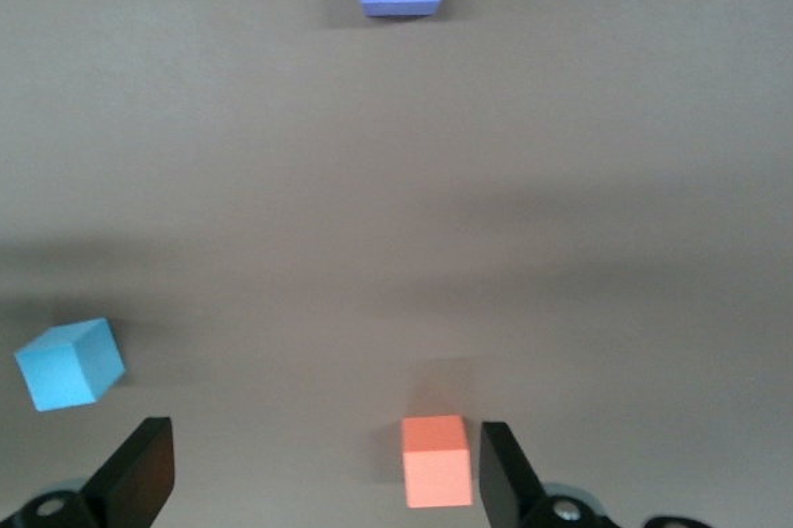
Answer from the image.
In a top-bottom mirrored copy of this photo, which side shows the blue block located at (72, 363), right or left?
left
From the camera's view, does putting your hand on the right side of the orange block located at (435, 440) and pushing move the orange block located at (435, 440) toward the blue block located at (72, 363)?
yes
